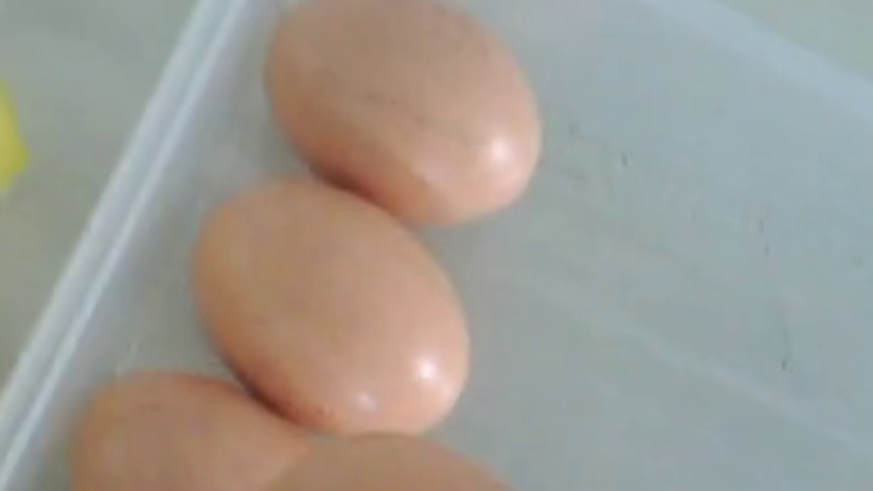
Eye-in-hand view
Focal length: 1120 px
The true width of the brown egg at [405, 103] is 4.1 centimetres.
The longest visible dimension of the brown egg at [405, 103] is 5.8 centimetres.
